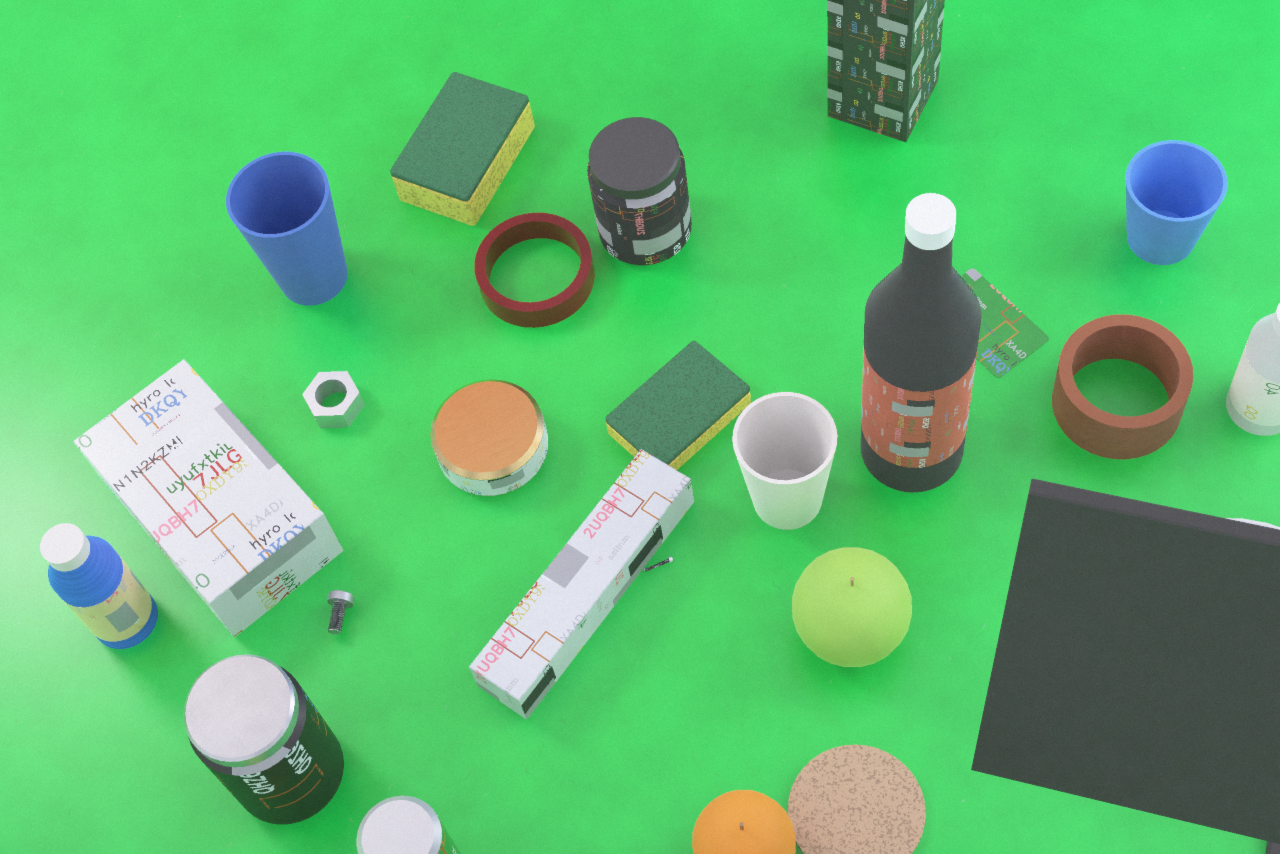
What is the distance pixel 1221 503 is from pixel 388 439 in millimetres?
618

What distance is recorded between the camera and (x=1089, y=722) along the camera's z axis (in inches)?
40.13

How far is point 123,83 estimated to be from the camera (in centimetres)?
163.1

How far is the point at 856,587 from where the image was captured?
4.145 feet

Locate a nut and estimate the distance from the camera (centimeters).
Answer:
(328,387), 145.3 centimeters

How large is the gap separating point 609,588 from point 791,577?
0.438 feet

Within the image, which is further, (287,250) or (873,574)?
(287,250)

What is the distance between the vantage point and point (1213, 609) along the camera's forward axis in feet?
2.81

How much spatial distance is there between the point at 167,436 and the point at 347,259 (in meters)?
0.23

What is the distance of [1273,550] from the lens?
0.79 m

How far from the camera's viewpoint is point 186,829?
4.278 feet

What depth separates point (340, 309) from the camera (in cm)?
149.9

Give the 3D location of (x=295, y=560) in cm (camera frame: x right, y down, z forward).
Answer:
(-24.9, 9.6, 135.6)

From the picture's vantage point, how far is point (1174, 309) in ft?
4.70

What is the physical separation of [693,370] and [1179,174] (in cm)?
40.2

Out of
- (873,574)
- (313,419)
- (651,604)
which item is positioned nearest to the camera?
(873,574)

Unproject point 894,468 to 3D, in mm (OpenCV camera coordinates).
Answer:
(183, 30, 1351)

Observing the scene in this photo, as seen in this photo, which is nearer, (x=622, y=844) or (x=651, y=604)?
(x=622, y=844)
